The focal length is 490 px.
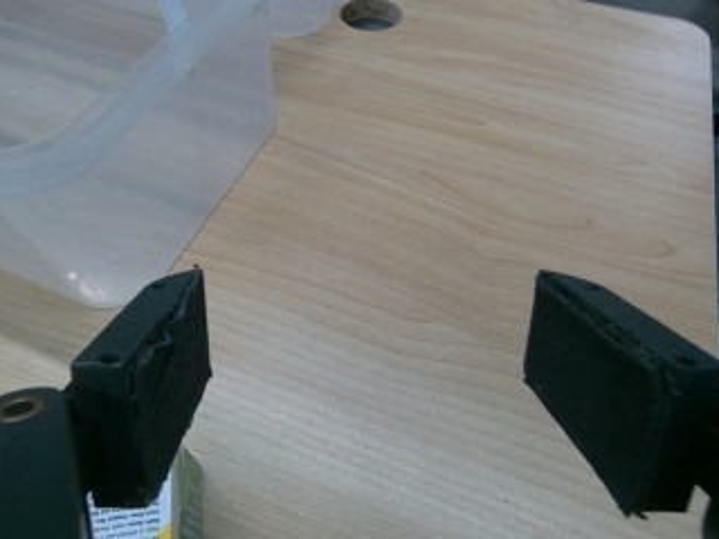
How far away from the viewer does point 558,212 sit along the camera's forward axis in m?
0.282

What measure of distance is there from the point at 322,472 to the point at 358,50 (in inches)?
11.67

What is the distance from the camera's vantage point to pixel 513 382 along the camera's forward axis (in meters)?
0.224

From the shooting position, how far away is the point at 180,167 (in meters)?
0.233

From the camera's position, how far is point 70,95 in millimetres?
321

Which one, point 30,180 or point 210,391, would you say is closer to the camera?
point 30,180

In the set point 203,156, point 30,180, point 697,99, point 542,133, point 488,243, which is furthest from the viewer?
point 697,99

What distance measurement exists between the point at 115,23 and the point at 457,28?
269 millimetres

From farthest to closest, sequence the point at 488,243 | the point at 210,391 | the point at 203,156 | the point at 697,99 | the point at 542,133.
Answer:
1. the point at 697,99
2. the point at 542,133
3. the point at 488,243
4. the point at 203,156
5. the point at 210,391

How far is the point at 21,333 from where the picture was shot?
0.222m

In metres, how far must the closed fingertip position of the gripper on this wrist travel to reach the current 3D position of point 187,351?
0.043

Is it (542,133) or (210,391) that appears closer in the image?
(210,391)

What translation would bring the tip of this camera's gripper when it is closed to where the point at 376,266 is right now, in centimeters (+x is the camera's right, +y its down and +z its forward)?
(0.7, -0.8, 14.2)

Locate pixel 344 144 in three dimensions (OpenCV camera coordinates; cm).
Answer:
(-1.0, -7.8, 30.5)

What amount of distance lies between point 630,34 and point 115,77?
0.386 meters

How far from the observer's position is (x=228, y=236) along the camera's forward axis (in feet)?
0.855

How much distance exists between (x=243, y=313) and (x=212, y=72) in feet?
0.381

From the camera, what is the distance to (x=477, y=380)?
0.223 metres

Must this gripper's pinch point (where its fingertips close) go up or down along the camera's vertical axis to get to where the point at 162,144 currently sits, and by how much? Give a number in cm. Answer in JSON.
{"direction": "up", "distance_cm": 6.4}

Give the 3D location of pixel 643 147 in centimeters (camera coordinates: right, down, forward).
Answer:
(17.6, -7.6, 31.5)

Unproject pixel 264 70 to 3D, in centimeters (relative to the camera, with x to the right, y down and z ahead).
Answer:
(-5.4, -11.2, 27.0)

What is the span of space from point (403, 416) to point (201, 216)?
14.7 cm

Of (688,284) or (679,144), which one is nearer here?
(688,284)

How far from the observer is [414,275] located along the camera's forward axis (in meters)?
0.253

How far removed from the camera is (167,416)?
75mm

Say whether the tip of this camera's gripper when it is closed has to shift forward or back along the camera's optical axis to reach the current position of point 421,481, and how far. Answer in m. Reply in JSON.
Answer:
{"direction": "forward", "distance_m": 0.085}

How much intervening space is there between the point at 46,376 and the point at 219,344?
79mm
